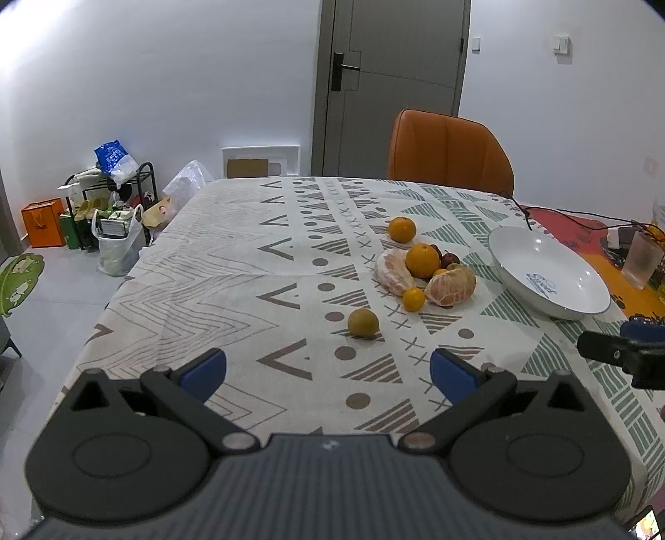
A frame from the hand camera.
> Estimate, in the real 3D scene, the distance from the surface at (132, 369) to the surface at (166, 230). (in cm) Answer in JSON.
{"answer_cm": 25.7}
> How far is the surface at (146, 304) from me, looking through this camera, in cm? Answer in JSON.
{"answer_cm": 28.0}
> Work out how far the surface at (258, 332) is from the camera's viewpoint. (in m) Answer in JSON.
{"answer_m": 0.267}
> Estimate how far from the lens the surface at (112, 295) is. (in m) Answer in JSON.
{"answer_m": 1.336}
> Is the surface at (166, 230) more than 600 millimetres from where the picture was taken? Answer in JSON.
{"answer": false}
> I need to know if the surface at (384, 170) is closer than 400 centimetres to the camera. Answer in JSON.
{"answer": true}
